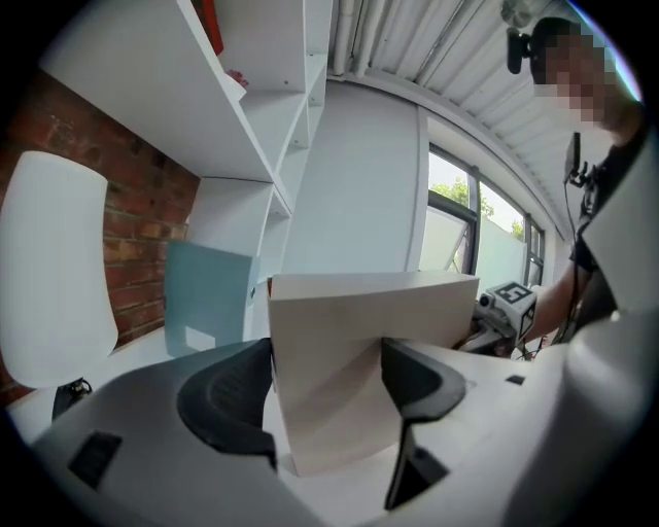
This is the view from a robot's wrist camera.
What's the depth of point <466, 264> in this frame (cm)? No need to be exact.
157
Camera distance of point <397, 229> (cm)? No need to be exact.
101
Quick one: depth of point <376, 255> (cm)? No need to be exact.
100
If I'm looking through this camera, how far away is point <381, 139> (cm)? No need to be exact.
99
